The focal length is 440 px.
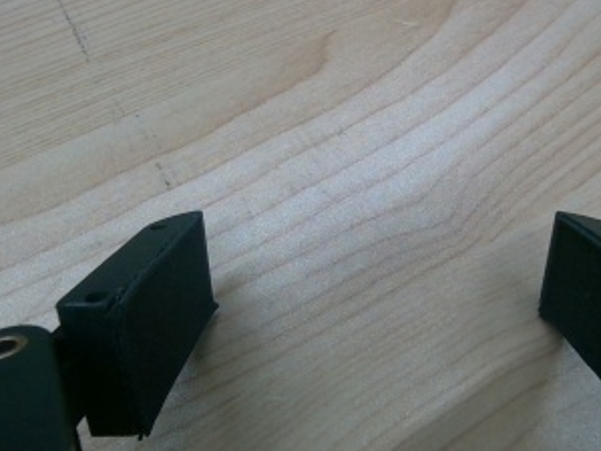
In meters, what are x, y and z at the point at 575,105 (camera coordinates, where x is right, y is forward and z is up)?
(0.082, 0.122, 0.036)

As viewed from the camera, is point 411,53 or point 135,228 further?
point 411,53

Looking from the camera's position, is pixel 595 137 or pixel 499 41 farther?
pixel 499 41

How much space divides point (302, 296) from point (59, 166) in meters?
0.078

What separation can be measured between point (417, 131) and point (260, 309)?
6.6cm

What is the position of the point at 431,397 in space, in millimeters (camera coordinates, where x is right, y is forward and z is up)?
(28, 90, -37)

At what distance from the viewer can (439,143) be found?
120 millimetres

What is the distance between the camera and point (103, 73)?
142 millimetres

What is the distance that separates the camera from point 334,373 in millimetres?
94

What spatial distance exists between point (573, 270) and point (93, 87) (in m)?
0.139

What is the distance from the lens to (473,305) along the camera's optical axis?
0.322ft

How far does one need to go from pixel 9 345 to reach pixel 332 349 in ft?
0.192

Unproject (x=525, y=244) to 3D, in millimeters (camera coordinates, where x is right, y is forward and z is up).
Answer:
(56, 104, -5)

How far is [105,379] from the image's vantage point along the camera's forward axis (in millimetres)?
67

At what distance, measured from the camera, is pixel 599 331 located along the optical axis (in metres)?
0.068

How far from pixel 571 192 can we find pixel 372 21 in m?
0.084

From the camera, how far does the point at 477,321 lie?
96mm

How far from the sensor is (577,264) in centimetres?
7.3

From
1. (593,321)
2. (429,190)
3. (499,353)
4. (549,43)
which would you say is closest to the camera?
(593,321)

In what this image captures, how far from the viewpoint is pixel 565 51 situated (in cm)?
13.2

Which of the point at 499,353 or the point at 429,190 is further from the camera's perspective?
the point at 429,190

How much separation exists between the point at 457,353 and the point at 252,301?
48 millimetres

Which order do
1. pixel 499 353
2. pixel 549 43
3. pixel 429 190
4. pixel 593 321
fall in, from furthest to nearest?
pixel 549 43 > pixel 429 190 > pixel 499 353 > pixel 593 321
